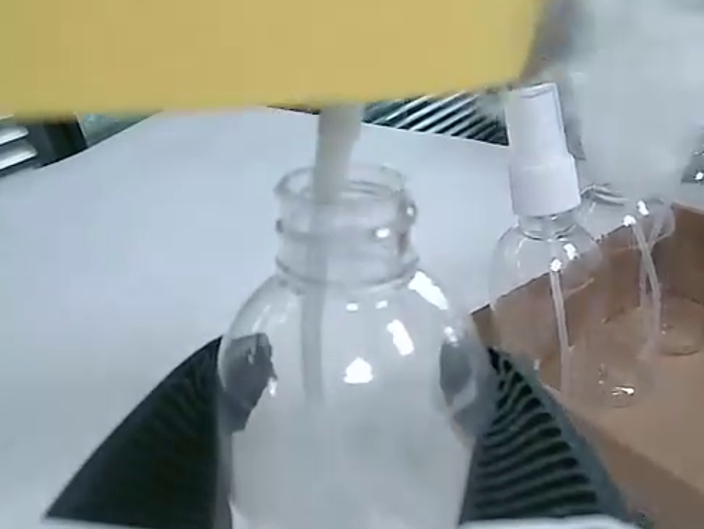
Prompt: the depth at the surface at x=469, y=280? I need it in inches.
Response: Around 16.1 inches.

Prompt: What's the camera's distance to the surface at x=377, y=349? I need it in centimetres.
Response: Depth: 9.7 centimetres.

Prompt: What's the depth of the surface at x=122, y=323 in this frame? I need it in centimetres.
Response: 39.2 centimetres or so.

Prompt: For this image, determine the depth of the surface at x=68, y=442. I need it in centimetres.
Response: Approximately 31.4 centimetres.

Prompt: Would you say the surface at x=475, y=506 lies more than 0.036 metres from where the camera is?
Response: yes

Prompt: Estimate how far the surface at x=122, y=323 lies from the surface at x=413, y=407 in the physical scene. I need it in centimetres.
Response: approx 32.8 centimetres

